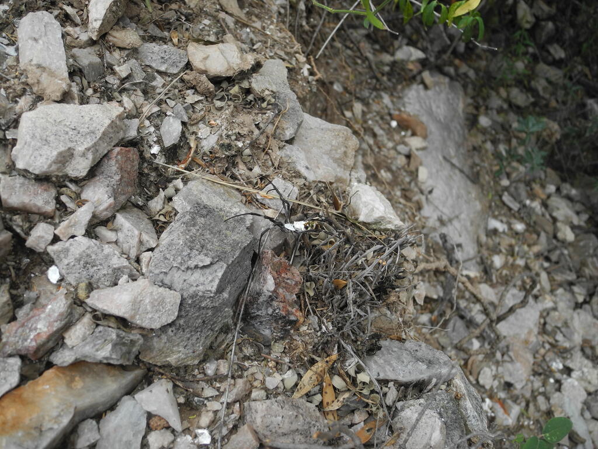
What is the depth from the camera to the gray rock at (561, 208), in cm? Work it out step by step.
Edge pixels: (554, 195), (573, 224)
Actual size across the view ≈ 3.9 cm
Size in the image = sqrt((573 - 554)^2 + (224 - 195)^2) = 35 px
Focal length ≈ 480 px
Depth = focal length * actual size / size in the image = 480 * 3.9 / 35 = 53.5 cm
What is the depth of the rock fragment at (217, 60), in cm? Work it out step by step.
Edge pixels: (188, 60), (255, 61)
Actual size across the view ≈ 10.3 cm
Size in the image = sqrt((255 - 188)^2 + (61 - 60)^2) = 67 px
Depth = focal length * actual size / size in the image = 480 * 10.3 / 67 = 73.8 cm
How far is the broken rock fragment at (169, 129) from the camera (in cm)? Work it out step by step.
Edge pixels: (170, 115), (170, 146)
Actual size across the view ≈ 4.3 cm
Size in the image = 146 - 115 = 31 px
Depth = focal length * actual size / size in the image = 480 * 4.3 / 31 = 66.6 cm
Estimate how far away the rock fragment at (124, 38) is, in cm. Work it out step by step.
Edge pixels: (106, 39), (140, 37)
Actual size across the view ≈ 5.4 cm
Size in the image = sqrt((140 - 106)^2 + (39 - 37)^2) = 34 px
Depth = focal length * actual size / size in the image = 480 * 5.4 / 34 = 76.2 cm
